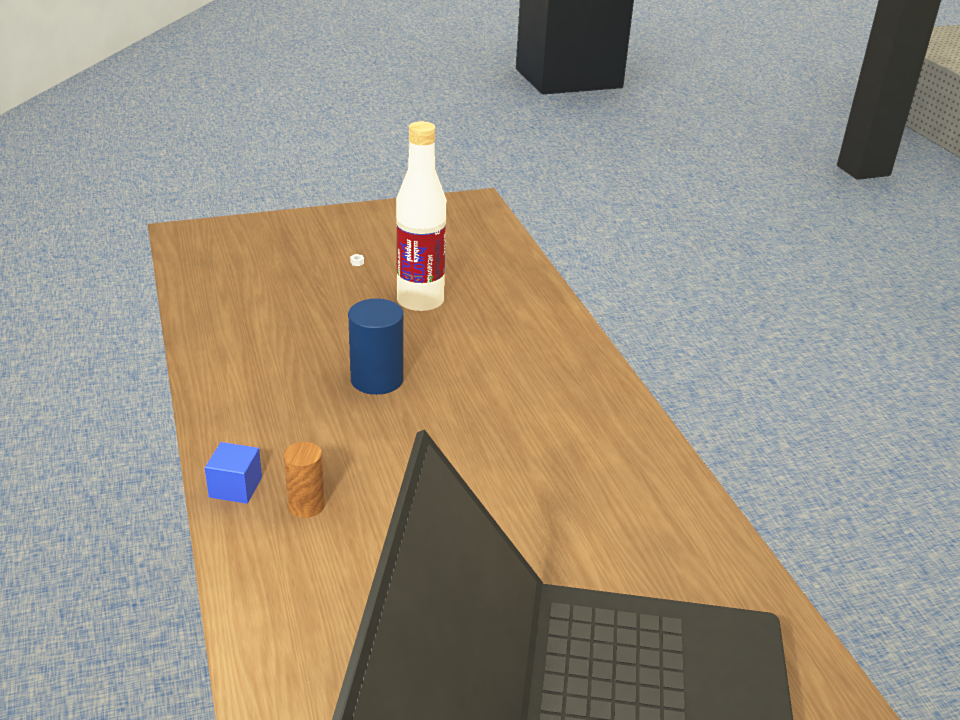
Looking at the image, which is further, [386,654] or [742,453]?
[742,453]

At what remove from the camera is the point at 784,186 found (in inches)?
132.46

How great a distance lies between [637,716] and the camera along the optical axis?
800 millimetres

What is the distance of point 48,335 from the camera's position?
2.487m

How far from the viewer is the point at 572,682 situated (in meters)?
0.823

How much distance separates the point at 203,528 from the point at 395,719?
15.09 inches

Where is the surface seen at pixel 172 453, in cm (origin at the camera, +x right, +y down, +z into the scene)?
(-63.9, 19.4, 214.8)

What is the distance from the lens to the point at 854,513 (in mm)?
2081

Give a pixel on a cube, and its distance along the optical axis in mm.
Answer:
(233, 472), 975 mm

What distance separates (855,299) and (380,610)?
7.820 feet

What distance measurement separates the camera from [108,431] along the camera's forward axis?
2199 millimetres

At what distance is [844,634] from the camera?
5.972 feet

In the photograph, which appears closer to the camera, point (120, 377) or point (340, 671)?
point (340, 671)

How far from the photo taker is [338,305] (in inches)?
51.16

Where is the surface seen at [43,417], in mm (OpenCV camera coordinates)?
(-941, 124, 2229)

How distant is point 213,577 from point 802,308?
2144mm

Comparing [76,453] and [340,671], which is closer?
[340,671]

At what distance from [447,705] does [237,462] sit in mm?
375
